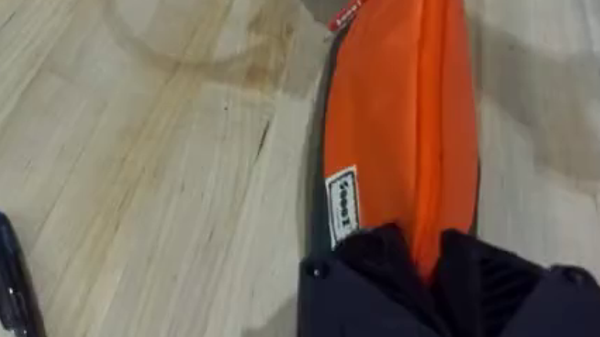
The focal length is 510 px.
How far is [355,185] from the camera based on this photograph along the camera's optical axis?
0.226 metres

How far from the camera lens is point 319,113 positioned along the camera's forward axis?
322mm

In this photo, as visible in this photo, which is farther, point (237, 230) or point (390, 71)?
point (237, 230)

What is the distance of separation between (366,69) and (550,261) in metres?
0.159

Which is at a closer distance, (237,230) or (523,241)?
(237,230)

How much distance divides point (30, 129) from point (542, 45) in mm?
360

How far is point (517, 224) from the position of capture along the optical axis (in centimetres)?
30.3

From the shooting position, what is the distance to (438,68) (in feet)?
0.718

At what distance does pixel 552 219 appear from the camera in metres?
0.310

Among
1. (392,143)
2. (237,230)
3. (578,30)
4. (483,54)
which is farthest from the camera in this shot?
(578,30)

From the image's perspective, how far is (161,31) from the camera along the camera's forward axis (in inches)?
13.19

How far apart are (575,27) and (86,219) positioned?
0.392 m

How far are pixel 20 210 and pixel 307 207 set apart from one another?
0.481 feet

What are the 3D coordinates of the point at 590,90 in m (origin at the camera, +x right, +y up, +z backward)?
(0.211, 0.056, -0.382)

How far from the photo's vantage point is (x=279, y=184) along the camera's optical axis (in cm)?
28.8

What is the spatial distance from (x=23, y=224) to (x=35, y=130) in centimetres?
5.7

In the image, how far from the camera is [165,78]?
31.4cm

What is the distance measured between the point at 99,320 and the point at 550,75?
13.50 inches

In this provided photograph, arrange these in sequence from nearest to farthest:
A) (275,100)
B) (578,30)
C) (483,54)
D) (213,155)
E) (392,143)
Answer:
(392,143) → (213,155) → (275,100) → (483,54) → (578,30)

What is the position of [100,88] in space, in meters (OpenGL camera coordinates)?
(-0.117, 0.047, -0.301)

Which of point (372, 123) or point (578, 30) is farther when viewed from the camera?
point (578, 30)

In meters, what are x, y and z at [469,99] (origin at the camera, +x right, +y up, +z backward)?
(0.080, 0.032, -0.245)

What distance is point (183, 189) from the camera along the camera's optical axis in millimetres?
274
